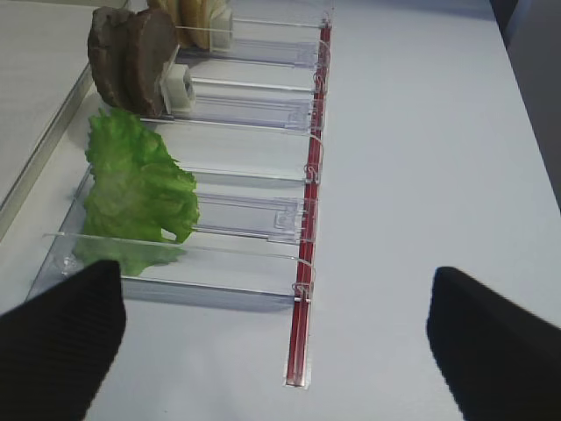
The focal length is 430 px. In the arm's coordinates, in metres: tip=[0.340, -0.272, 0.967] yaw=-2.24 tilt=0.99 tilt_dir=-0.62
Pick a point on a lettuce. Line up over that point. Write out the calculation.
Lettuce: at (141, 197)
Going straight down, the gripper lands at: (299, 399)
Error right in the picture ≈ -0.097 m
Error up in the picture ≈ 0.108 m
Picture right, in the arm's axes = (cos(yaw), sin(yaw)) = (cos(-2.24), sin(-2.24)) = (-0.620, -0.784)
Picture up, in the arm's axes = (-sin(yaw), cos(yaw)) = (0.784, -0.620)
Move = error right × picture right + error up × picture up = -0.097 × (-0.620, -0.784) + 0.108 × (0.784, -0.620) = (0.145, 0.009) m
Target = tip + move = (0.340, -0.272) + (0.145, 0.009) = (0.485, -0.263) m
Distance to move = √(0.145² + 0.009²) = 0.145 m
Lined up before moving (within 0.02 m)? 0.145 ≥ 0.02, so no
